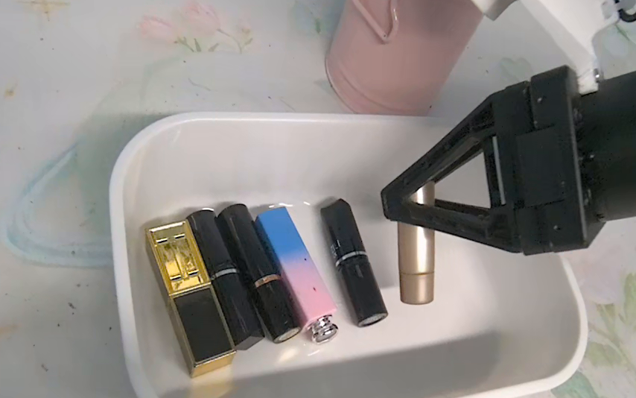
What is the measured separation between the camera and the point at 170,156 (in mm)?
279

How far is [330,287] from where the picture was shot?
1.018 feet

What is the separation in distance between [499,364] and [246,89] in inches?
9.85

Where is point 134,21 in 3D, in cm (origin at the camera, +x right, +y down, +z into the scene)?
(-12.7, -11.1, 38.3)

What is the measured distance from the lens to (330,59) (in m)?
0.41

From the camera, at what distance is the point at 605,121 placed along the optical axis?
190 millimetres

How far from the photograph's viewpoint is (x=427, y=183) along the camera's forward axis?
0.814 feet

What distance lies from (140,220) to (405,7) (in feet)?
0.66

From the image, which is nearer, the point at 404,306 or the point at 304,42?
the point at 404,306

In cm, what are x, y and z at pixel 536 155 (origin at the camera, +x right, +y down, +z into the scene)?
(8.4, -1.4, 19.3)

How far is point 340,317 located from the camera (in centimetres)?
30.2

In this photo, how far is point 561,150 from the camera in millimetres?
188

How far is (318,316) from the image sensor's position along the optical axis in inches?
10.82

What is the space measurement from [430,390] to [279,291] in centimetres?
10.9

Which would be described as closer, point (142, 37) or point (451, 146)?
point (451, 146)

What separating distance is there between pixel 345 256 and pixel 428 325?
0.07 metres

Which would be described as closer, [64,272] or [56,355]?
[56,355]

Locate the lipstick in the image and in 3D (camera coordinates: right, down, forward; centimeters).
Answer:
(416, 270), at (5.3, 3.7, 26.2)

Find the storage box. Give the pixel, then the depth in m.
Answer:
[302,119], 0.296 m
